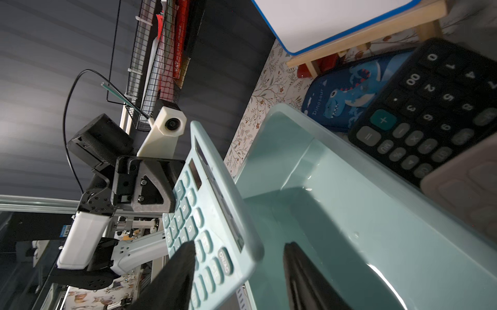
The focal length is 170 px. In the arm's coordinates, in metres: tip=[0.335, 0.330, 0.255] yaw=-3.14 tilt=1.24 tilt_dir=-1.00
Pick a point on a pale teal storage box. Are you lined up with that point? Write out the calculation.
Pale teal storage box: pixel (397, 255)
Where the gripper would land if lowered straight down: (261, 250)
Gap right in the image ≈ -0.015 m, after correcting for the viewing angle (in raw pixels, the point is right of the landing spot)
Gap up in the image ≈ -0.006 m
Image right, in the arm's axes = (cos(yaw), sin(yaw)) = (cos(-3.14), sin(-3.14)) = (-1.000, -0.002)
Image up, in the arm's axes = (-sin(yaw), cos(yaw)) = (0.002, -1.000)
Move = gap right × image right + gap up × image up = -0.015 × (-1.000, -0.002) + (-0.006) × (0.002, -1.000) = (0.015, 0.006) m
Target = tip + move = (0.335, 0.330) + (0.015, 0.006) = (0.350, 0.336) m
Length of the move = √(0.015² + 0.006²) = 0.016 m
Lined up (within 0.02 m)? 0.016 < 0.02, so yes
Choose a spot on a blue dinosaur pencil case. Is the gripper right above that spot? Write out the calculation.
Blue dinosaur pencil case: pixel (342, 91)
Where the gripper would land if lowered straight down: (261, 250)
Gap right in the image ≈ -0.004 m
Gap up in the image ≈ 0.218 m
Image right, in the arm's axes = (cos(yaw), sin(yaw)) = (cos(-3.14), sin(-3.14)) = (-1.000, -0.002)
Image up, in the arm's axes = (-sin(yaw), cos(yaw)) = (0.002, -1.000)
Move = gap right × image right + gap up × image up = -0.004 × (-1.000, -0.002) + 0.218 × (0.002, -1.000) = (0.004, -0.218) m
Target = tip + move = (0.335, 0.330) + (0.004, -0.218) = (0.339, 0.112) m
Length of the move = √(0.004² + (-0.218)²) = 0.218 m
Lined up (within 0.02 m)? 0.218 ≥ 0.02, so no
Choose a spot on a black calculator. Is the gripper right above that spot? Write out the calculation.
Black calculator: pixel (430, 114)
Where the gripper would land if lowered straight down: (261, 250)
Gap right in the image ≈ 0.072 m
Gap up in the image ≈ 0.116 m
Image right, in the arm's axes = (cos(yaw), sin(yaw)) = (cos(-3.14), sin(-3.14)) = (-1.000, -0.002)
Image up, in the arm's axes = (-sin(yaw), cos(yaw)) = (0.002, -1.000)
Move = gap right × image right + gap up × image up = 0.072 × (-1.000, -0.002) + 0.116 × (0.002, -1.000) = (-0.072, -0.116) m
Target = tip + move = (0.335, 0.330) + (-0.072, -0.116) = (0.263, 0.214) m
Length of the move = √((-0.072)² + (-0.116)²) = 0.137 m
Lined up (within 0.02 m)? 0.137 ≥ 0.02, so no
